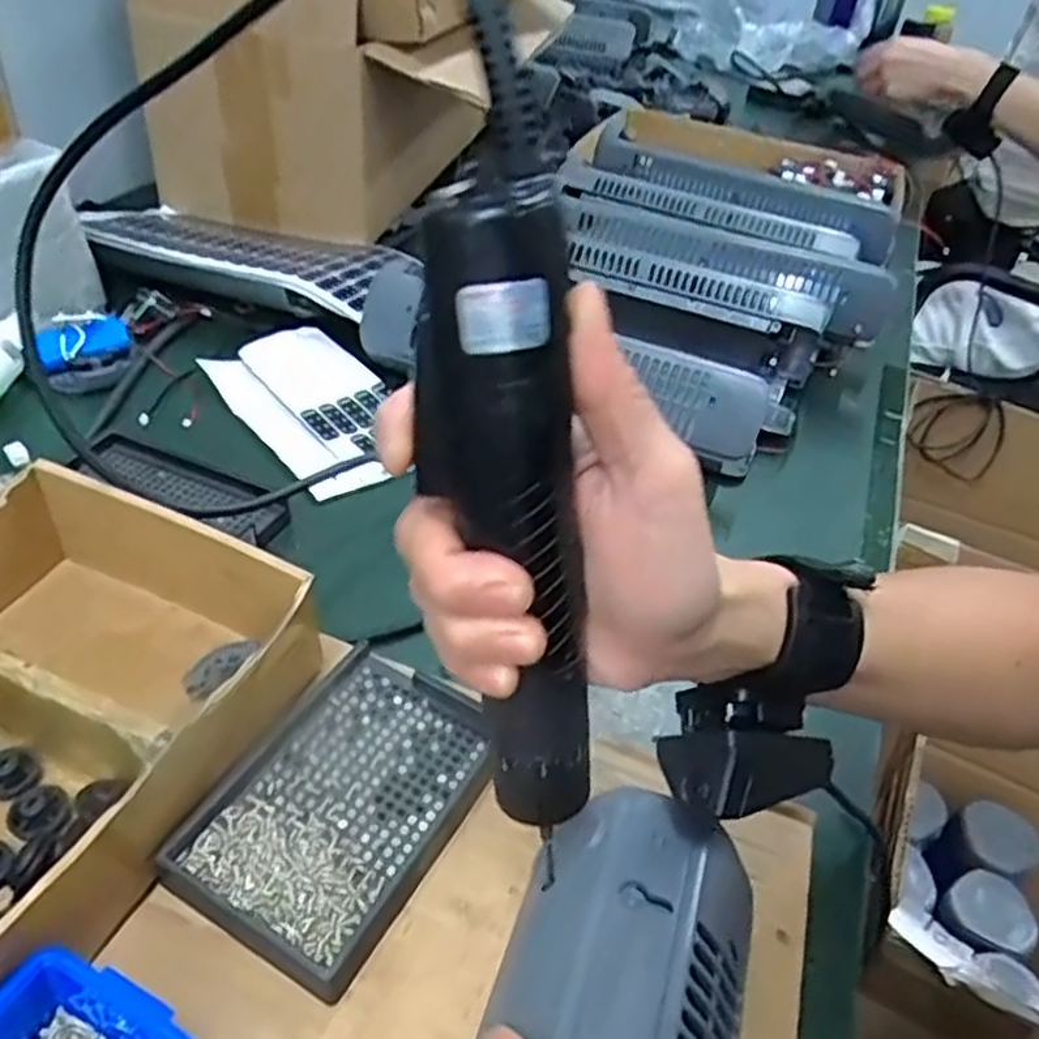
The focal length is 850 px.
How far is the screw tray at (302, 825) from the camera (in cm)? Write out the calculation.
Edge pixels: (446, 683), (252, 951)
True span across the view ~ 14.7 cm
Apparent span = sqrt((446 - 252)**2 + (951 - 683)**2) = 331 px
Distance = focal length * true span / apparent span = 850 * 14.7 / 331 = 37.7 cm
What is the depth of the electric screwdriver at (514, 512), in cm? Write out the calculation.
Edge pixels: (488, 189), (519, 822)
True span across the view ~ 18.6 cm
Apparent span = sqrt((519 - 488)**2 + (822 - 189)**2) = 634 px
Distance = focal length * true span / apparent span = 850 * 18.6 / 634 = 24.9 cm
